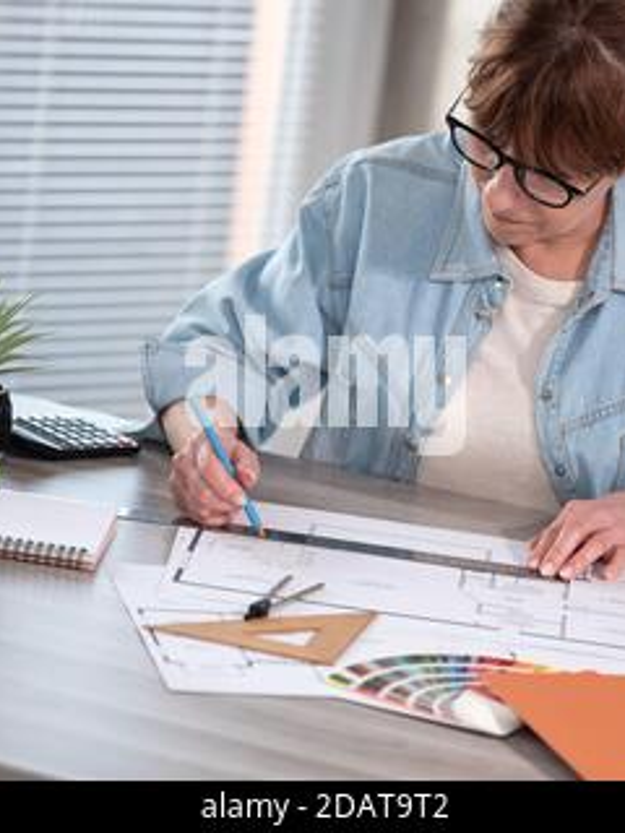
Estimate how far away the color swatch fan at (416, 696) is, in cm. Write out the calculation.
Opposite edges: (325, 679), (509, 708)
Physical size ≈ 14.8 cm
Size in pixels = √((509 − 325)² + (708 − 679)²) = 186 px
Focal length ≈ 2620 px
Distance = focal length × physical size / size in pixels = 2620 × 14.8 / 186 = 208.5 cm
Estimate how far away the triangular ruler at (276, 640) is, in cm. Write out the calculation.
Opposite edges: (150, 630), (366, 630)
Physical size ≈ 17.6 cm
Size in pixels = 366 − 150 = 216 px
Distance = focal length × physical size / size in pixels = 2620 × 17.6 / 216 = 213.5 cm
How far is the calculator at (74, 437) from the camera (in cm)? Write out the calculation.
Opposite edges: (9, 441), (138, 441)
Physical size ≈ 12.8 cm
Size in pixels = 138 − 9 = 129 px
Distance = focal length × physical size / size in pixels = 2620 × 12.8 / 129 = 260.0 cm
